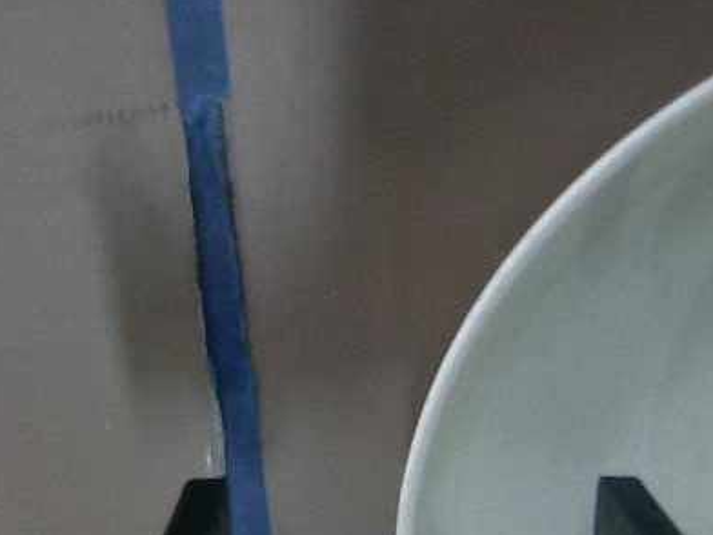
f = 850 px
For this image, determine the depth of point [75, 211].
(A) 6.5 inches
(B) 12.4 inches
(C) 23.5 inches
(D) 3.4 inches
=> (A) 6.5 inches
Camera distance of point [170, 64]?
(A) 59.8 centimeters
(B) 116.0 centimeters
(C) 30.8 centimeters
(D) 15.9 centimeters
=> (D) 15.9 centimeters
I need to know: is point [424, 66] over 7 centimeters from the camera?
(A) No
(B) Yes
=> (B) Yes
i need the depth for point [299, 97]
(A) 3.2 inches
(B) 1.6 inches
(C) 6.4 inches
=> (C) 6.4 inches
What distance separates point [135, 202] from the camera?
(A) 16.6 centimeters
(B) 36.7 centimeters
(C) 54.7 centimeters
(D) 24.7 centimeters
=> (A) 16.6 centimeters
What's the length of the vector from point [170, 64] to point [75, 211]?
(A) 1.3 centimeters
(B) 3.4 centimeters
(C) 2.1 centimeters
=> (B) 3.4 centimeters
